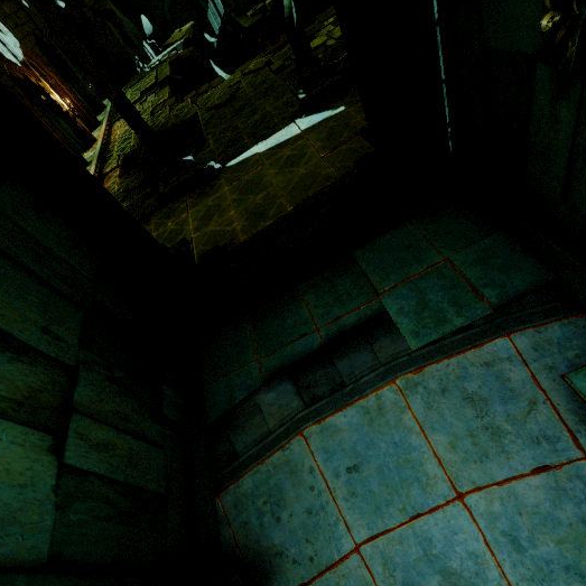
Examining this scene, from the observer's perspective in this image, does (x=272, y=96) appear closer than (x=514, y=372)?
No

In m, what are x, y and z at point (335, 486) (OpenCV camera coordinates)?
(0.37, 1.69, 3.03)

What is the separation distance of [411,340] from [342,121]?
6.29 meters

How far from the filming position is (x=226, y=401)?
406cm

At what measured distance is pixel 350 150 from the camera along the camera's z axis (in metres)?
7.54

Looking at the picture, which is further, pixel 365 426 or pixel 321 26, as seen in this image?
pixel 321 26

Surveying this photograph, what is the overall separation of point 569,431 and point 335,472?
1.79 metres

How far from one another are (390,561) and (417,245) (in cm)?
309

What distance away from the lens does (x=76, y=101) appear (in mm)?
20847

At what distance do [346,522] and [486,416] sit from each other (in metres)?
1.43

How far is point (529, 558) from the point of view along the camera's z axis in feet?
7.53

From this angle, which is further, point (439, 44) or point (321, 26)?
point (321, 26)

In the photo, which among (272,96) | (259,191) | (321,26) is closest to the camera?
(259,191)

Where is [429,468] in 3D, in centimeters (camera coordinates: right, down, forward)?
(109, 141, 283)

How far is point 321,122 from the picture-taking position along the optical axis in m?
8.66

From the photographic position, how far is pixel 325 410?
3.49 meters

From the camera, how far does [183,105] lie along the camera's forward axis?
17334 mm

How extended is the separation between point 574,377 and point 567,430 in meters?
0.42

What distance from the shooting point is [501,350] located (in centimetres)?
318

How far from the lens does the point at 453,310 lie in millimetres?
3578

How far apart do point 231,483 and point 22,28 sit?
25.9m

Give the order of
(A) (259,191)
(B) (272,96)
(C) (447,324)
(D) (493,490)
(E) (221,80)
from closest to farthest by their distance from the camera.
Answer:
(D) (493,490)
(C) (447,324)
(A) (259,191)
(B) (272,96)
(E) (221,80)

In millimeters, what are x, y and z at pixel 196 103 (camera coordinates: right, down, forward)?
(-4459, -8621, 16908)
